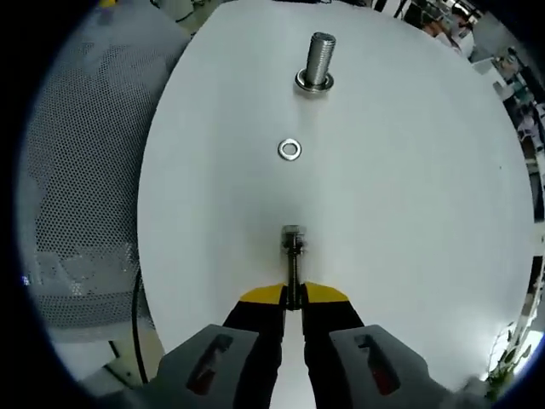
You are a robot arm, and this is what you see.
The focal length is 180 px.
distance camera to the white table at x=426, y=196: 0.14 m
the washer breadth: 0.02 m
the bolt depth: 0.13 m
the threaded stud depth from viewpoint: 0.11 m
